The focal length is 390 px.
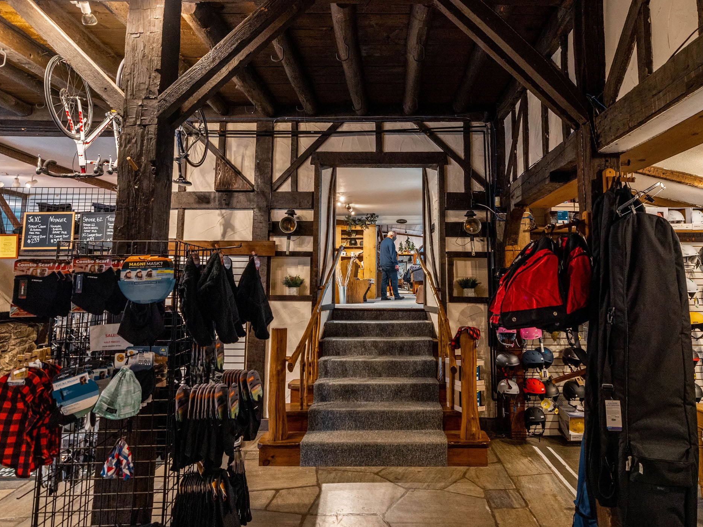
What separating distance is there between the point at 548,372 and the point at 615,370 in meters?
3.84

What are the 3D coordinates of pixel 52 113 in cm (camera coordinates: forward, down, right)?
(331, -121, -237)

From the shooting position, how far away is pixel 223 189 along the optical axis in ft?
18.9

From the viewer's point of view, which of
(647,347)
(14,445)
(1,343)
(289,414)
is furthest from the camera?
(1,343)

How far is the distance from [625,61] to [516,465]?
3.88 m

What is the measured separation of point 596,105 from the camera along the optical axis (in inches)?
105

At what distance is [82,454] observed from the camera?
2600 millimetres

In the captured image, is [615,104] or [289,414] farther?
[289,414]

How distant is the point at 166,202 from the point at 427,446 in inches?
123

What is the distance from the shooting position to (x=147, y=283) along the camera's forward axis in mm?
2182

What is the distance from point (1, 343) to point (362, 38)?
6732 millimetres

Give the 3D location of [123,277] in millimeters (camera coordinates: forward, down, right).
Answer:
(2188, 78, -1207)

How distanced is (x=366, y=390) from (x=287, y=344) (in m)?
1.39

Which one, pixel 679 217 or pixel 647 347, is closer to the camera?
pixel 647 347

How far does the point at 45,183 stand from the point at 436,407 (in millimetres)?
10098

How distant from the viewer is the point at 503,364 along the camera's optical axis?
185 inches

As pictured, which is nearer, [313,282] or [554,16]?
[554,16]

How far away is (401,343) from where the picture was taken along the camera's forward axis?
5.15 metres

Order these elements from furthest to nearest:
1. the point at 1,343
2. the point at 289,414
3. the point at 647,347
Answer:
the point at 1,343
the point at 289,414
the point at 647,347

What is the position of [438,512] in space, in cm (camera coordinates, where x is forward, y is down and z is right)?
(321, 206, 73)

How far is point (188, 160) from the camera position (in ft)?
15.1

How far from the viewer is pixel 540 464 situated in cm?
418

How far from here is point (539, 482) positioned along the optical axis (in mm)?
3743
